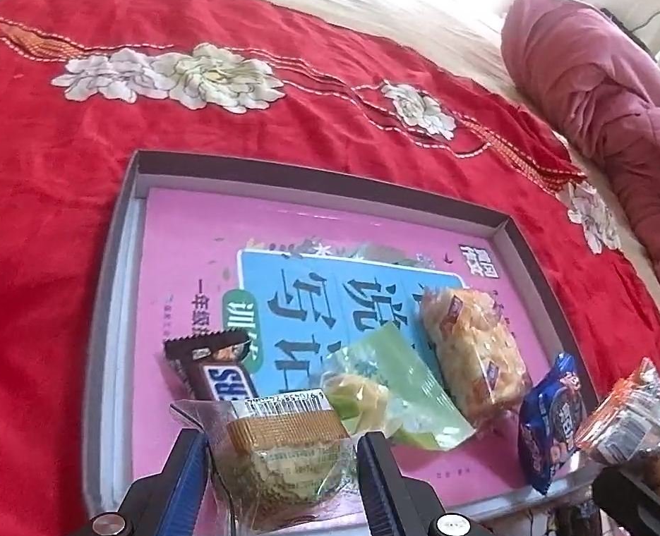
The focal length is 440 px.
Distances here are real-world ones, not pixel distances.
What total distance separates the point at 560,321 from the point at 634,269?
296 mm

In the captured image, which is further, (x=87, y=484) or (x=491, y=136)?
(x=491, y=136)

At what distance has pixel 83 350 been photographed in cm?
17.9

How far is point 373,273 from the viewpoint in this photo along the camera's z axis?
0.28 m

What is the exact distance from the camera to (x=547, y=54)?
64.5 centimetres

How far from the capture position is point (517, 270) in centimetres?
34.0

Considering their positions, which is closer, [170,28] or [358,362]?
[358,362]

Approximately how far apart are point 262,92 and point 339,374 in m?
0.28

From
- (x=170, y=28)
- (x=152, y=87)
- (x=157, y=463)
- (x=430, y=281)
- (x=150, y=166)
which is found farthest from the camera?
(x=170, y=28)

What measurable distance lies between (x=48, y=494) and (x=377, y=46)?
0.62 metres

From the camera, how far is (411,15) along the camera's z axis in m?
0.83

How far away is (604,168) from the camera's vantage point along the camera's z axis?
0.70 metres

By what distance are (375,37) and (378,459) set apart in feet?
2.04

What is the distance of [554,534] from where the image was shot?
0.21 meters

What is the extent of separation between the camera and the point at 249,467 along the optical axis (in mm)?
97

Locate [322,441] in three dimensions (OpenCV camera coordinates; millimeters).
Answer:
(-1, 46, 109)

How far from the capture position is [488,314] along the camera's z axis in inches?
10.13

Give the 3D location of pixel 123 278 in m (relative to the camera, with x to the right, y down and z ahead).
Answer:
(-0.106, 0.004, 0.209)

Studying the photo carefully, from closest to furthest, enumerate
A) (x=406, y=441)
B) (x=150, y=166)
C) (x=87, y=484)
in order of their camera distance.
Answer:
1. (x=87, y=484)
2. (x=406, y=441)
3. (x=150, y=166)

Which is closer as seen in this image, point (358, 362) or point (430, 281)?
point (358, 362)

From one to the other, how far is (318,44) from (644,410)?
50.1cm

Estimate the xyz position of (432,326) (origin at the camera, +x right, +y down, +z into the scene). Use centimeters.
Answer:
(6.3, 3.4, 25.9)

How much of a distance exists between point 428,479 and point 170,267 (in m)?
0.18
